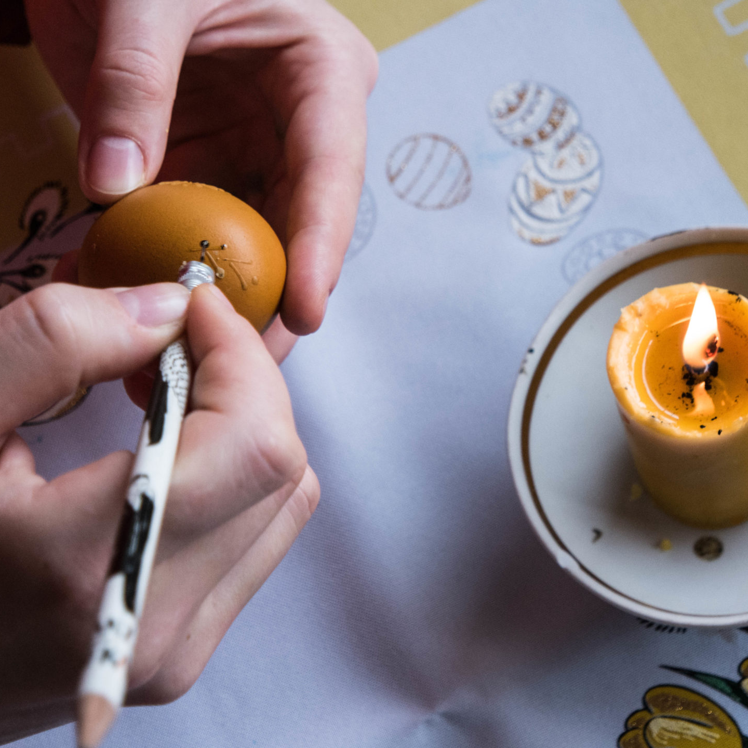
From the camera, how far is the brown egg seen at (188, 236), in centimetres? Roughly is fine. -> About 29 centimetres.
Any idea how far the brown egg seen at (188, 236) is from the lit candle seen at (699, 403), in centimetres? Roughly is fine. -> Roughly 15 centimetres.
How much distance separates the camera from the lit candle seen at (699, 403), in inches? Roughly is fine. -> Looks like 12 inches.
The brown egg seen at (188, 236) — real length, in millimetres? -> Around 53 millimetres, longest side.
